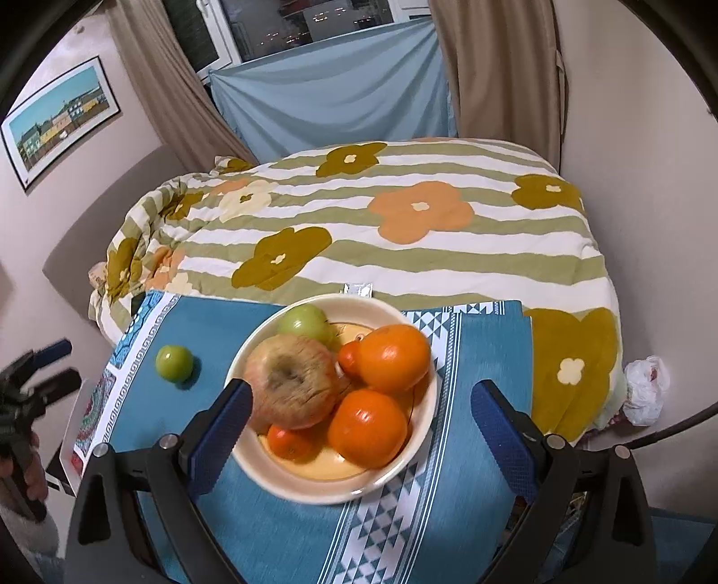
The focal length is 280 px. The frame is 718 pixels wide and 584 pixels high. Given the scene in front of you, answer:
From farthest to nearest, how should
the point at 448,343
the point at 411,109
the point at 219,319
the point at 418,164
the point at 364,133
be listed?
1. the point at 364,133
2. the point at 411,109
3. the point at 418,164
4. the point at 219,319
5. the point at 448,343

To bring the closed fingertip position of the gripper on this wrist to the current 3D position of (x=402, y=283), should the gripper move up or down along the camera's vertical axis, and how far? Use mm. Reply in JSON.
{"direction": "up", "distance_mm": 87}

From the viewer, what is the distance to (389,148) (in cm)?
93.1

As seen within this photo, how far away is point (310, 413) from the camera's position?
0.17 metres

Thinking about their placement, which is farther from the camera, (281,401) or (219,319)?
(219,319)

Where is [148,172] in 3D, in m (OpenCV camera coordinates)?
(-1.228, -0.788, 1.105)

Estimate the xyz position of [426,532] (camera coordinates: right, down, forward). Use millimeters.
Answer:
(53, 175, 158)

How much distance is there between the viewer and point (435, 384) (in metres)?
0.20

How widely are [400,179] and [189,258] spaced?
808 millimetres

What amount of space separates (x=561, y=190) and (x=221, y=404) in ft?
2.94

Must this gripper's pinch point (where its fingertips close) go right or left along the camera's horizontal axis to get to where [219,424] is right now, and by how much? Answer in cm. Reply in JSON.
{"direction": "left", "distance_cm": 4.7}

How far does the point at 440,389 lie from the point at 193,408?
11.20 inches

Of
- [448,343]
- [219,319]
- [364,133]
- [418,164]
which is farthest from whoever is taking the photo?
[364,133]

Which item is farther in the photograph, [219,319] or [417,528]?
[219,319]

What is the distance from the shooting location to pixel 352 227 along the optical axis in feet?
2.32

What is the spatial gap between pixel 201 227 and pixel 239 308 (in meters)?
0.87

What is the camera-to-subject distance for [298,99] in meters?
1.13

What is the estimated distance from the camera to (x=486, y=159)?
0.77 meters

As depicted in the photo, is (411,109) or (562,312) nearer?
(562,312)

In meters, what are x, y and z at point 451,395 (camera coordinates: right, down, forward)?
(0.081, 0.076, 0.224)

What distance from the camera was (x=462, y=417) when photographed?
0.21m

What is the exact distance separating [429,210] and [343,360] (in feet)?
1.88

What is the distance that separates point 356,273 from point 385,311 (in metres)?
0.37

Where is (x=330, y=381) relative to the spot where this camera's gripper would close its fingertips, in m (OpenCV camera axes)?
(-0.021, 0.014, 0.057)

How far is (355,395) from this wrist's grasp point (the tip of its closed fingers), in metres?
0.07

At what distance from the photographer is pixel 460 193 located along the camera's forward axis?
0.70m

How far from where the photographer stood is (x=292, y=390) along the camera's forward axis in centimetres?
17.4
